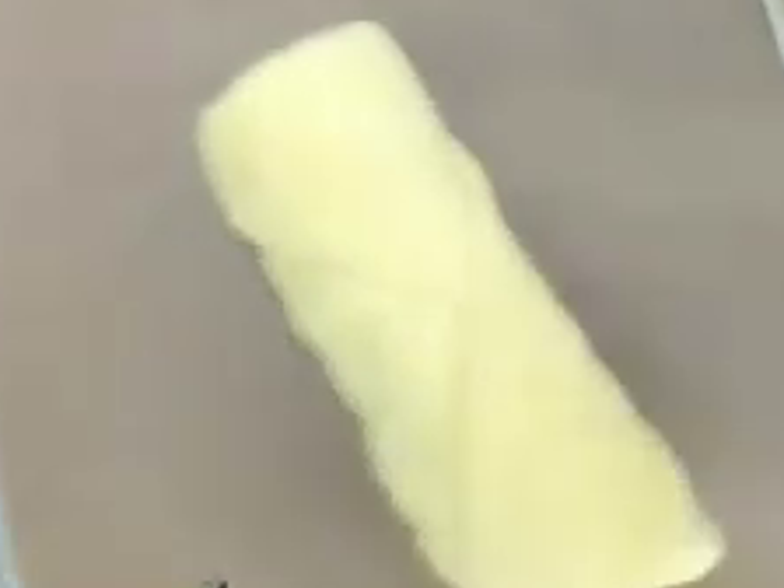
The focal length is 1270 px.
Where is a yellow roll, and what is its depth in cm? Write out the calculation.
Pixel: (544, 498)
Endpoints: (350, 406), (542, 278)
Span in pixels = √((542 − 350)² + (406 − 278)²) = 231 px
Physical span ≈ 7.8 cm
Distance from the camera = focal length × physical span ÷ span in pixels = 1270 × 7.8 ÷ 231 = 42.9 cm
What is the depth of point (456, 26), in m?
0.49
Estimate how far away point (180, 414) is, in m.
0.47
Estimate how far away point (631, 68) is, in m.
0.49
